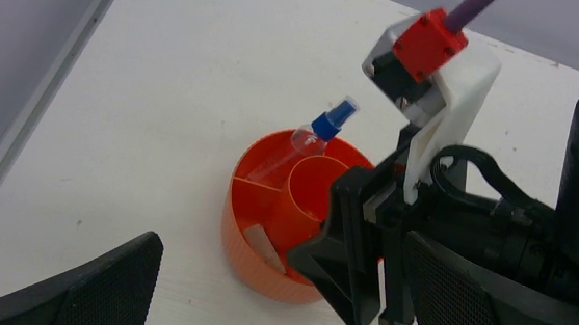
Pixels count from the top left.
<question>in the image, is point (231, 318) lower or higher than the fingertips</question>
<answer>lower</answer>
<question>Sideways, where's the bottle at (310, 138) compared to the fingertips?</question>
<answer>2 centimeters right</answer>
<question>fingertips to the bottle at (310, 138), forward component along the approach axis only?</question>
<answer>approximately 19 centimeters</answer>
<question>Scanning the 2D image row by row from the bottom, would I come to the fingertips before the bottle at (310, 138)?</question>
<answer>yes</answer>
